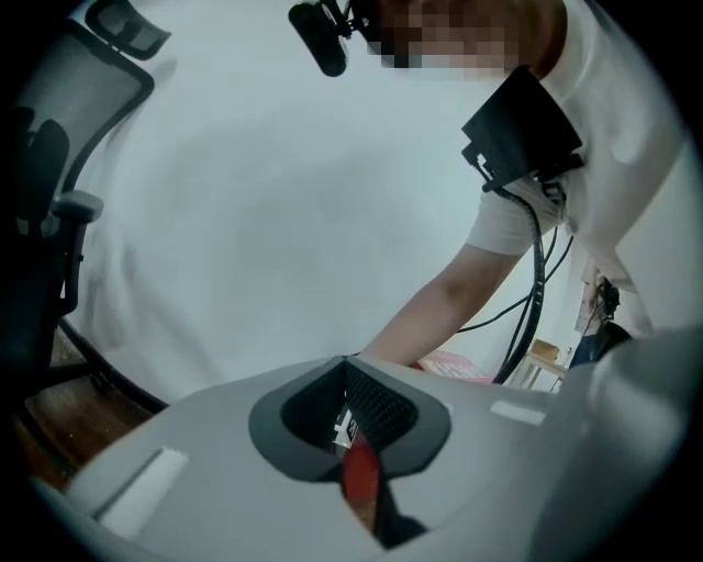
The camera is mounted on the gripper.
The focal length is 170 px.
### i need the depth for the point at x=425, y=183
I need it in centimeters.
38.5 centimeters

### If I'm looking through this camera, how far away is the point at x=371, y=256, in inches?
14.6 inches

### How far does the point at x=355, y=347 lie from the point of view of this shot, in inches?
15.4 inches

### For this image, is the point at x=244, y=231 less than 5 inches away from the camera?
No

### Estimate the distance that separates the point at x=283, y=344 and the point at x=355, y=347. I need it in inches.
6.7 inches

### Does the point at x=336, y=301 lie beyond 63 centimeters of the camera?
No

